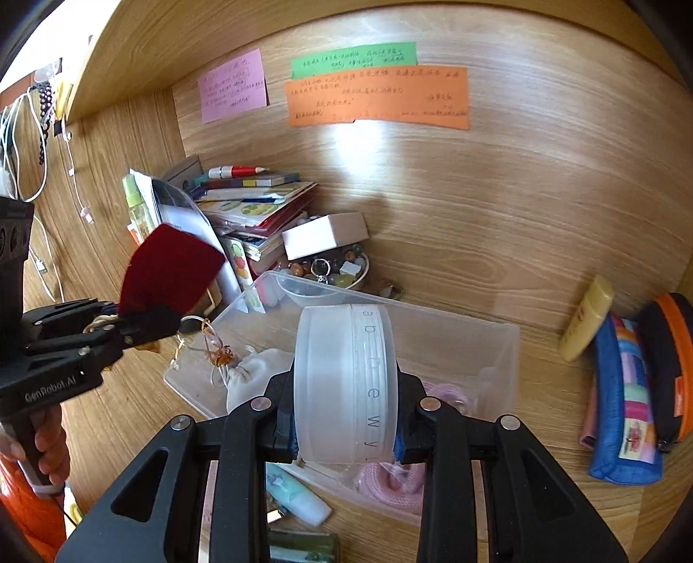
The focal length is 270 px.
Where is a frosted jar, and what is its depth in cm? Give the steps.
Pixel: (344, 380)
Opposite edges: (293, 383), (397, 383)
Size in the image = 397 - 293 = 104 px
Physical size ≈ 3.1 cm
Distance = focal length * physical size / size in the image = 270 * 3.1 / 104 = 8.0 cm
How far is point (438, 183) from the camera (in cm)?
23.9
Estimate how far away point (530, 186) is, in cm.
19.0
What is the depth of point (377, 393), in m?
0.072
